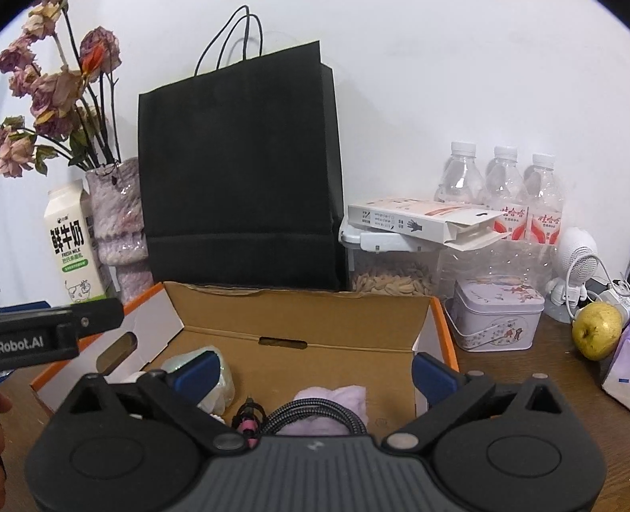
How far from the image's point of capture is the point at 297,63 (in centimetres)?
24.5

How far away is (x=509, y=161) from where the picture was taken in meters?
0.314

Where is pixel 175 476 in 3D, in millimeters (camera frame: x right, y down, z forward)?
(-25, 39, 38)

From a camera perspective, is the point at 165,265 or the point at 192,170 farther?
the point at 165,265

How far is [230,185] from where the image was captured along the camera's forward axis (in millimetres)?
310

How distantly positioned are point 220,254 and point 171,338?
12.6cm

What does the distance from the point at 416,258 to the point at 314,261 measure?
10.8cm

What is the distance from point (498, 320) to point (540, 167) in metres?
0.221

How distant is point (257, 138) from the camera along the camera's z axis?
0.285 m

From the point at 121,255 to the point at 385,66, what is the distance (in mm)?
440

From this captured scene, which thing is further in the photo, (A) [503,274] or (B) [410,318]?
(A) [503,274]

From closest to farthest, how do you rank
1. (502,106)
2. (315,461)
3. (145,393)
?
(315,461), (145,393), (502,106)

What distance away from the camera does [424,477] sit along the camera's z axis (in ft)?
0.130

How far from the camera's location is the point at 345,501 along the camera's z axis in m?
0.036

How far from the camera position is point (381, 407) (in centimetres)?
23.3

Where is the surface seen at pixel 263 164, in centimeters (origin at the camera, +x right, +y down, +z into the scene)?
(-5.2, -9.4, 29.3)

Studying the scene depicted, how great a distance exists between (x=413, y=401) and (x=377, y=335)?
8.3 cm

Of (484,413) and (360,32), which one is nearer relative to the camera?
(484,413)

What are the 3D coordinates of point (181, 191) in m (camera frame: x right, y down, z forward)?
(-0.160, -0.080, 0.325)

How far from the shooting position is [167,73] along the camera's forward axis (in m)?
0.381

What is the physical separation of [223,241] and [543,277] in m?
0.434

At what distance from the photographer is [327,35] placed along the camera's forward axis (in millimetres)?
329

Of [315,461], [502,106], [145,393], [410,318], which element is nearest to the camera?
[315,461]
